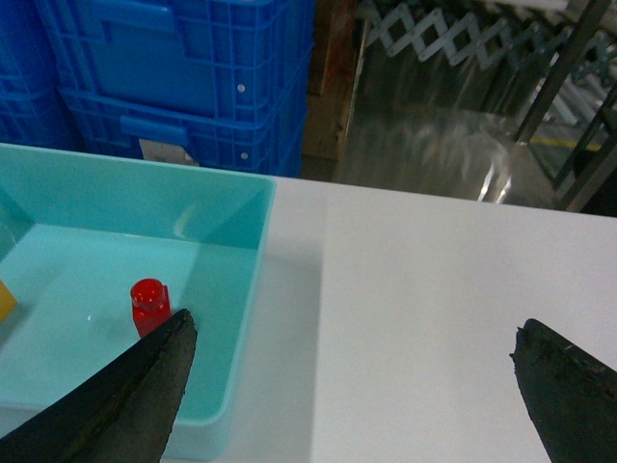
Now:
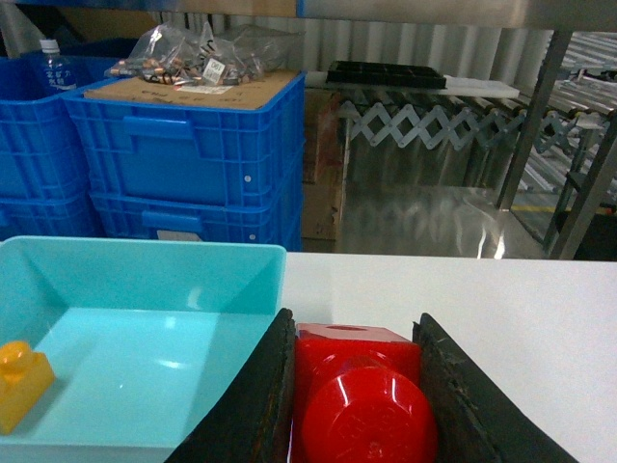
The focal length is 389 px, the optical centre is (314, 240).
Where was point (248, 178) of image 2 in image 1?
[241, 88]
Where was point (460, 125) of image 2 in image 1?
[491, 40]
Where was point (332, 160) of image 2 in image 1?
[342, 69]
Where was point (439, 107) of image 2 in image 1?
[471, 15]
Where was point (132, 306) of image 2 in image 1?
[105, 227]
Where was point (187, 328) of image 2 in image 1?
[164, 257]
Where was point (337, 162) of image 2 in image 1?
[348, 72]
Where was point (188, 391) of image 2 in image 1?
hidden
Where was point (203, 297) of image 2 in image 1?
[184, 224]
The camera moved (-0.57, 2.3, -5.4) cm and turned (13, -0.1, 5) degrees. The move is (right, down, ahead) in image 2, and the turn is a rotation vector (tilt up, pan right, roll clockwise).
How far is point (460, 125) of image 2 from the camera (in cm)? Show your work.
Same point in image 1: (491, 40)
Lens distortion: small
Corrected for the turn = (491, 40) rotated by (-13, 0.1, -5) degrees = (464, 128)
Disparity in x = 464 − 460 = 4 px, too small to triangulate
Depth ≈ 148.4 cm
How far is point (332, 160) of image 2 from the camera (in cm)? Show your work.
Same point in image 1: (342, 69)
Lens distortion: small
Corrected for the turn = (342, 69) rotated by (-13, 0.1, -5) degrees = (330, 165)
Disparity in y = 165 − 160 = 5 px, too small to triangulate
Depth ≈ 117.8 cm
